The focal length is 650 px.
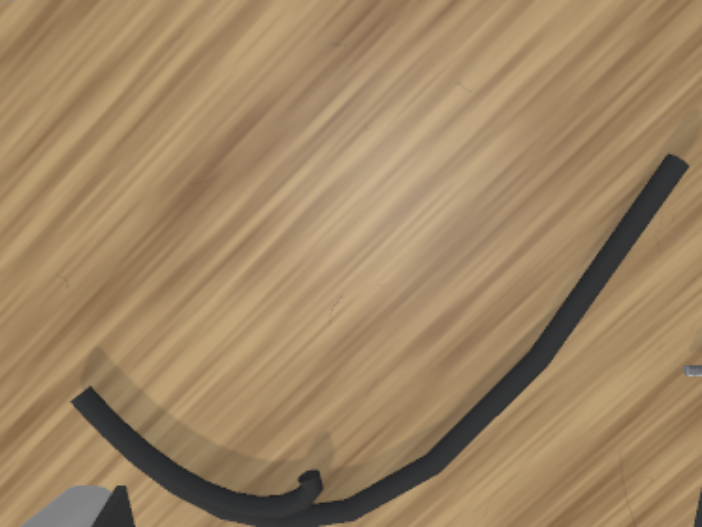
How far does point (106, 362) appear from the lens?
17.0cm

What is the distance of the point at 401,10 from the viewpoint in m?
0.153

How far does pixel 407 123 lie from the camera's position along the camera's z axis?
156mm

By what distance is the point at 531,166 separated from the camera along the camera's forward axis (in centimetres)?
15.6

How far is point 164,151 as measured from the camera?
161mm

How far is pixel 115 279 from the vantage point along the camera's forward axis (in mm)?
167

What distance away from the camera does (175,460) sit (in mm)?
174

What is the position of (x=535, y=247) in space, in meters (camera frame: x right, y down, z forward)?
(0.046, -0.004, 0.159)

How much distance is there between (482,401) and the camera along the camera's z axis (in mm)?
162

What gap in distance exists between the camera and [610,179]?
0.156 meters

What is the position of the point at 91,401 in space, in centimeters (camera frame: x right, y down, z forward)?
(-6.5, 3.5, 16.7)

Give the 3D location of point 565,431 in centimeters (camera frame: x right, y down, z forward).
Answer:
(5.7, 4.5, 16.6)
